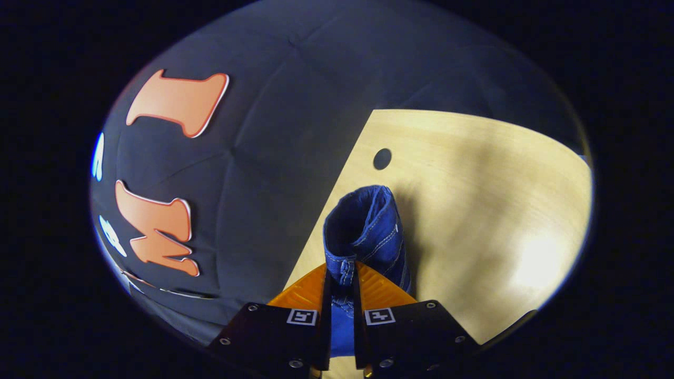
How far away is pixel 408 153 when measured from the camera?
0.222 meters

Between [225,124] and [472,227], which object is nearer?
[472,227]

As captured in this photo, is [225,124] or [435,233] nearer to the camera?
[435,233]

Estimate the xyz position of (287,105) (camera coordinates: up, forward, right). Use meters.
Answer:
(0.214, 0.301, -0.108)

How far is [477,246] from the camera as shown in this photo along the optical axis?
0.109 metres

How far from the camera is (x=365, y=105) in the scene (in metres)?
0.367

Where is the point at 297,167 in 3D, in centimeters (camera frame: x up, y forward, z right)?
(7.2, 38.7, -9.7)

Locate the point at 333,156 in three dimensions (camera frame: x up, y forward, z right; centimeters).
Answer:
(10.4, 40.7, -1.2)

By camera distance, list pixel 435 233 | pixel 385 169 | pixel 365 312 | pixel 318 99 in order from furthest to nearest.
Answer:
pixel 318 99 → pixel 385 169 → pixel 435 233 → pixel 365 312

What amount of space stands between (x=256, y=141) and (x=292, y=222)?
257mm

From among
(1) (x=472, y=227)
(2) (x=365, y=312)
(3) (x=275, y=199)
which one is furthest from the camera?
(3) (x=275, y=199)

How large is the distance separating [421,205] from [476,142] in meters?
0.109

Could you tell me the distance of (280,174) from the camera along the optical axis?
37.6cm

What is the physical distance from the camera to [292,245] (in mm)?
481

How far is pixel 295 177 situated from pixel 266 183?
7.3 cm

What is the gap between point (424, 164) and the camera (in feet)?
0.631

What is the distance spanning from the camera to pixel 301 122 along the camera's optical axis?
1.103 ft

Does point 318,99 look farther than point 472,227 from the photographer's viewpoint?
Yes

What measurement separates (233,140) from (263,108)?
98 millimetres

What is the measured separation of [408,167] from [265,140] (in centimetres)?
28.8

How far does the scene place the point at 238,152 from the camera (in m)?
0.303

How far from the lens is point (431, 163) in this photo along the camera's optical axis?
0.600 ft

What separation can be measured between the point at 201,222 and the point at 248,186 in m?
0.189
